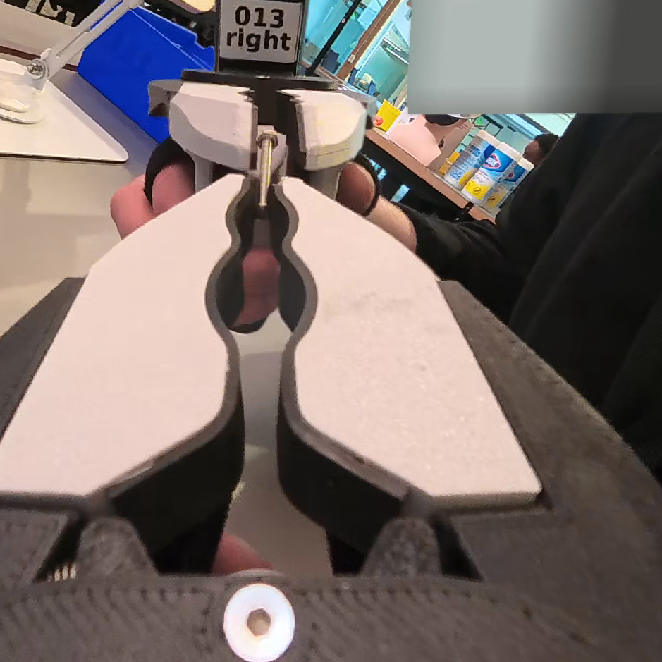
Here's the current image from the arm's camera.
**Question:** is the spot at pixel (216, 113) further away than 25 centimeters from cam
**Answer:** No.

**Question:** The spot at pixel (51, 602) — depth in centimeters? Answer in a sentence.
**Answer:** From where the picture was taken, the spot at pixel (51, 602) is about 5.3 centimeters away.

**Question:** Is the distance from the camera to the spot at pixel (16, 38) smaller than the distance from the camera to the spot at pixel (149, 608)?
**Answer:** No.

**Question:** Camera-to-spot at pixel (254, 548) range in centimeters? Answer in a sentence.
**Answer:** Measured from the camera, the spot at pixel (254, 548) is 27.0 centimeters away.

**Question:** please estimate depth for the spot at pixel (438, 131)
I need it in centimeters. Answer in a sentence.
**Answer:** The camera sees the spot at pixel (438, 131) at a depth of 190.1 centimeters.

**Question:** Let me know the depth of the spot at pixel (408, 305). I need it in centimeters. Answer in a sentence.
**Answer:** From the viewpoint of this photo, the spot at pixel (408, 305) is 9.2 centimeters away.

